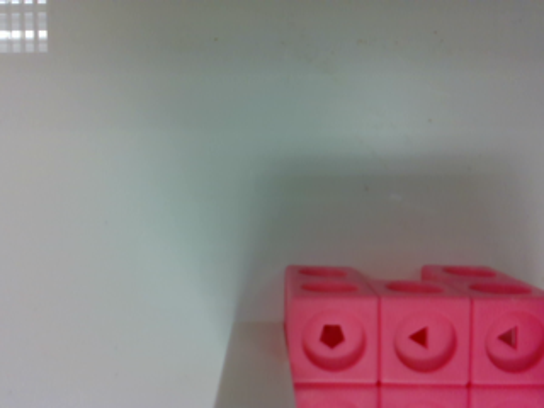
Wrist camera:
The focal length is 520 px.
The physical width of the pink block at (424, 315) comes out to 1.8 centimeters.
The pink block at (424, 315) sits 10.8 centimeters from the camera.
